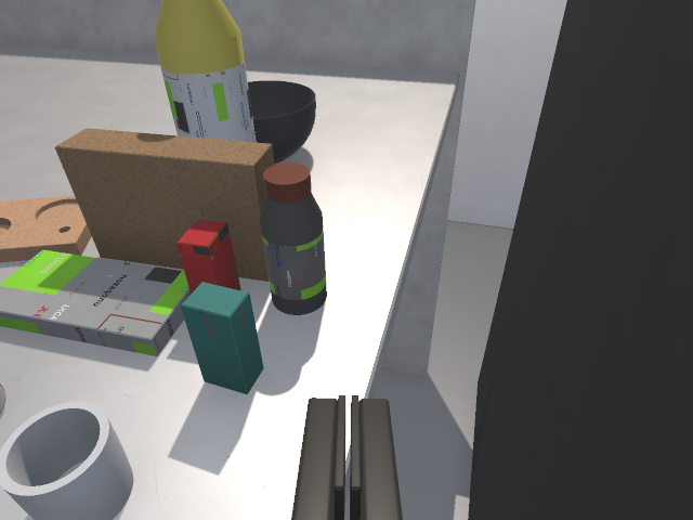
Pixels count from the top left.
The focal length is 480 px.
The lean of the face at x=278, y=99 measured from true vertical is 10 deg.
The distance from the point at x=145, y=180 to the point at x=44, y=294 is 0.111 m.
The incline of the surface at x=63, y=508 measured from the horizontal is 89 deg.
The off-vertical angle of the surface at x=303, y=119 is 5 deg.
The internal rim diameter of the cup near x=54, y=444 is 0.039 m.
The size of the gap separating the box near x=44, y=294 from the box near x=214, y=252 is 0.004 m.
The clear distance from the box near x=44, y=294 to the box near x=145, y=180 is 0.019 m.
